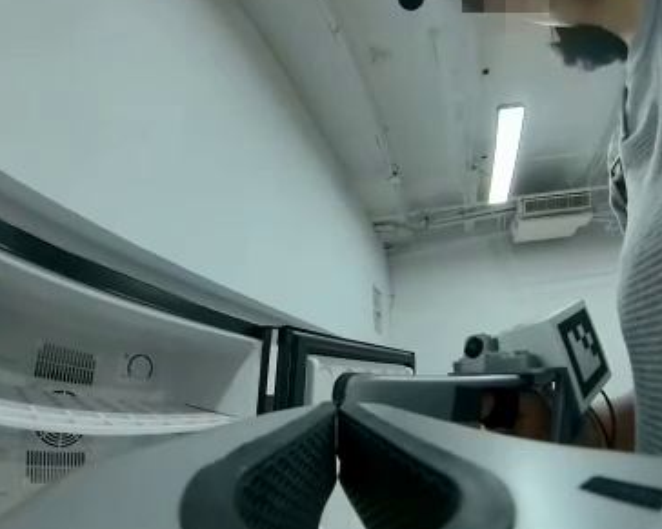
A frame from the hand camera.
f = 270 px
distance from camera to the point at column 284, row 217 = 1.6 m
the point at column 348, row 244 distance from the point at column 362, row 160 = 0.8 m
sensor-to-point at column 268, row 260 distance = 1.4 m
